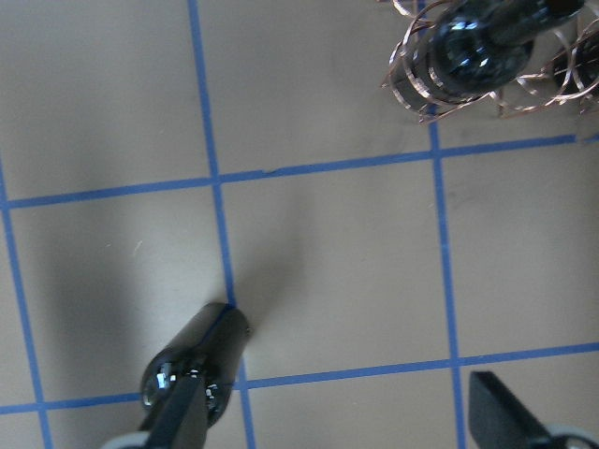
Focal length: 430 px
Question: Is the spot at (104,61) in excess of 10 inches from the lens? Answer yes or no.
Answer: Yes.

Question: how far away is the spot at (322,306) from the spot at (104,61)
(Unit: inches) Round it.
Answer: 14 inches.

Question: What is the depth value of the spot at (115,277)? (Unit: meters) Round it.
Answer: 0.49 meters.

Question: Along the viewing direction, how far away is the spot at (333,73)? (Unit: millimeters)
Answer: 468 millimeters.

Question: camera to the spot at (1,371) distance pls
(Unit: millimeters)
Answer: 501 millimeters.

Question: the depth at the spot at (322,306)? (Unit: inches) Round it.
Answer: 19 inches.

